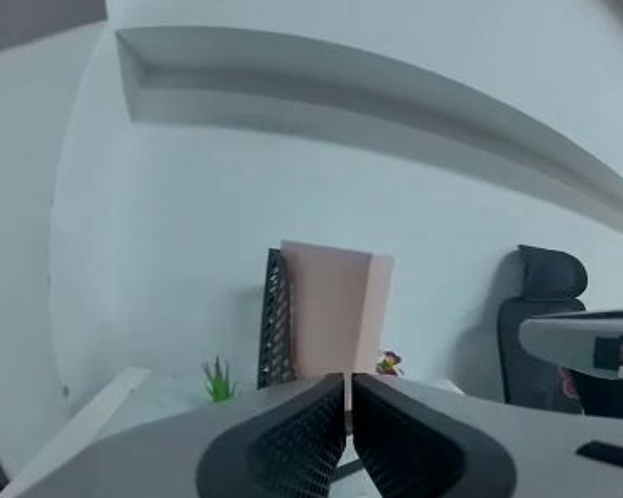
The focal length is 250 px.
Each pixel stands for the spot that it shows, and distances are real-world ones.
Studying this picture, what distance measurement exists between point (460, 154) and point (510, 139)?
217 millimetres

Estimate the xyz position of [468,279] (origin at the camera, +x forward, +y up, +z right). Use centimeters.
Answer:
(63.5, -8.8, 44.1)

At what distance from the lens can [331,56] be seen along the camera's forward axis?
1.515 ft

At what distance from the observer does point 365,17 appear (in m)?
0.420

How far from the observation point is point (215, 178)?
56.5 centimetres

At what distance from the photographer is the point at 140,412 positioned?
37.3 cm

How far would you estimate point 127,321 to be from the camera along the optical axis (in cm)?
55.2

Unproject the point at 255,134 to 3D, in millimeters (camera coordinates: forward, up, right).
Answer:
(569, 268, -135)

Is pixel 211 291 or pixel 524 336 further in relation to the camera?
pixel 211 291

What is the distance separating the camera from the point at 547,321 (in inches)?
4.56

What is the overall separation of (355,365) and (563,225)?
97.7 centimetres

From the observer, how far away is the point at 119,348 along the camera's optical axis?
54.9 cm

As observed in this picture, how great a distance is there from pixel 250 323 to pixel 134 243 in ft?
1.088

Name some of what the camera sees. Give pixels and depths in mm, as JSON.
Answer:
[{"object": "folder", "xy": [340, 304], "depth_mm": 316}, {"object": "file holder", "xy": [276, 321], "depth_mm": 434}]

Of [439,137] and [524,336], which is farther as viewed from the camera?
[439,137]

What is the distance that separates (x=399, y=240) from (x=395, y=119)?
0.322 meters

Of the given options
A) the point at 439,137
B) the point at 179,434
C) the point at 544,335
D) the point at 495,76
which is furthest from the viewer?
the point at 439,137

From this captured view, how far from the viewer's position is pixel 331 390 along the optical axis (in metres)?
0.092
